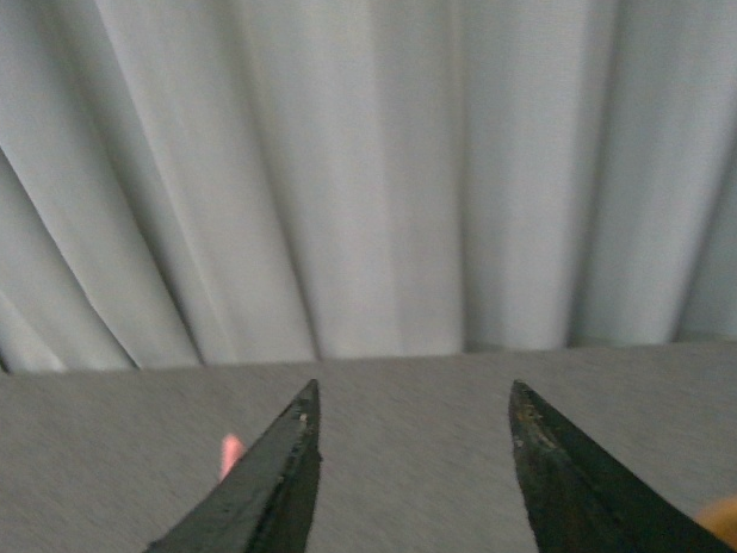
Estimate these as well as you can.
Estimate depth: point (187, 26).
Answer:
14.1 inches
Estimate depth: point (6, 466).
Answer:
19.0 inches
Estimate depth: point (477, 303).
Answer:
21.0 inches
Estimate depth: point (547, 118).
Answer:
15.3 inches
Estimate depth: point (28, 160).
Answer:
16.0 inches
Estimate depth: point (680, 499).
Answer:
14.5 inches
